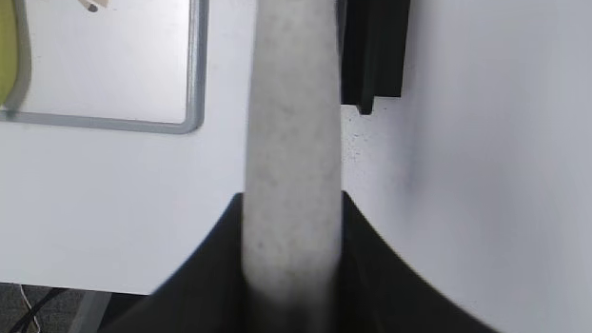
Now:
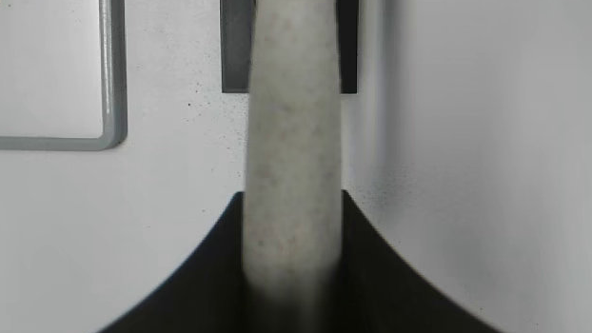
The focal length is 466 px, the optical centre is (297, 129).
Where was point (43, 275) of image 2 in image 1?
[126, 233]
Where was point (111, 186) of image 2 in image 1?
[188, 164]
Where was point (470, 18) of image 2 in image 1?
[503, 38]
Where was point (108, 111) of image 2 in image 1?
[191, 101]
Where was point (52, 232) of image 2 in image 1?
[137, 198]
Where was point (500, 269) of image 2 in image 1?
[514, 256]
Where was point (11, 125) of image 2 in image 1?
[110, 108]
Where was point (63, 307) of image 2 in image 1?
[141, 261]
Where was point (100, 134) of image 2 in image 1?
[182, 120]
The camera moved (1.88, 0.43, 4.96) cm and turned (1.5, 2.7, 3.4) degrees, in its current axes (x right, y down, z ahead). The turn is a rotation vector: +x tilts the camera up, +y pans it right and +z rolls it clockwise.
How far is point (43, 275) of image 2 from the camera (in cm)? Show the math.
In image 1: (126, 233)
Lens distortion: small
Corrected for the turn = (126, 233) rotated by (-1.5, -2.7, -3.4) degrees = (106, 259)
Disparity in x = 106 - 43 = 63 px
Pixels from centre = 106 - 297 = -191 px
Depth = (focal length · move right - pixels from centre · move ahead) / disparity = (466 · 1.88 - (-191) · 4.96) / 63 = (876.08 - (-947.36)) / 63 = 1823.44 / 63 = 28.9 cm
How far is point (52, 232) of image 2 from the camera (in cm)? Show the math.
In image 1: (137, 198)
Lens distortion: small
Corrected for the turn = (137, 198) rotated by (-1.5, -2.7, -3.4) degrees = (116, 222)
Disparity in x = 116 - 52 = 64 px
Pixels from centre = 116 - 297 = -181 px
Depth = (focal length · move right - pixels from centre · move ahead) / disparity = (466 · 1.88 - (-181) · 4.96) / 64 = (876.08 - (-897.76)) / 64 = 1773.84 / 64 = 27.7 cm
